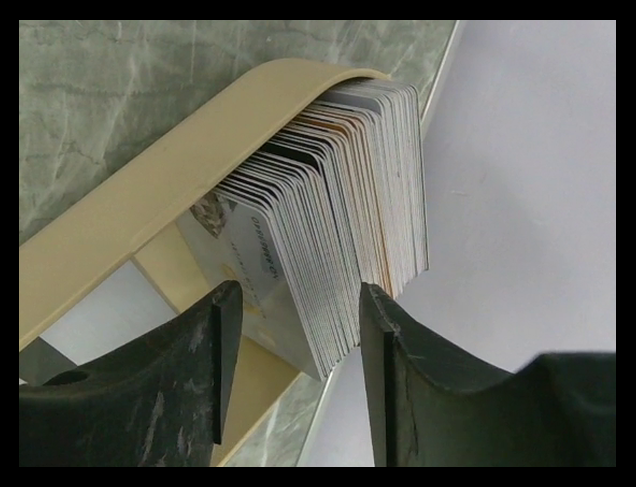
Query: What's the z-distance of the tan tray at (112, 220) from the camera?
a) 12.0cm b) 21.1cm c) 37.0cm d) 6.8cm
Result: a) 12.0cm
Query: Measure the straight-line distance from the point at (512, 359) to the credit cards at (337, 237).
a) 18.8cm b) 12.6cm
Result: a) 18.8cm
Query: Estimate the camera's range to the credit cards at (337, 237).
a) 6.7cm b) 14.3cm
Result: b) 14.3cm
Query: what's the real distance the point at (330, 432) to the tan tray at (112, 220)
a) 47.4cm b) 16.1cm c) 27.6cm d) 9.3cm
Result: c) 27.6cm
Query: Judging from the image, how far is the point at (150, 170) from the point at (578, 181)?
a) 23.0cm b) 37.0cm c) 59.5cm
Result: a) 23.0cm
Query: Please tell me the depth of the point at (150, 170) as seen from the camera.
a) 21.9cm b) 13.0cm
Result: b) 13.0cm
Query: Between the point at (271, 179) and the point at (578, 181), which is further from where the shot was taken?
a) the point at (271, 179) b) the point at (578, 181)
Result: b) the point at (578, 181)
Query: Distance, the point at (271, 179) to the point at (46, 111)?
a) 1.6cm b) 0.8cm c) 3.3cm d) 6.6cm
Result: d) 6.6cm
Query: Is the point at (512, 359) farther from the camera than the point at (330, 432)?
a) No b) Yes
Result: a) No
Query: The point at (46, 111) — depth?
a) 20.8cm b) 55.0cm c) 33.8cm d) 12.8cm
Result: d) 12.8cm
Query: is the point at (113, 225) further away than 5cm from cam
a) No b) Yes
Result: b) Yes
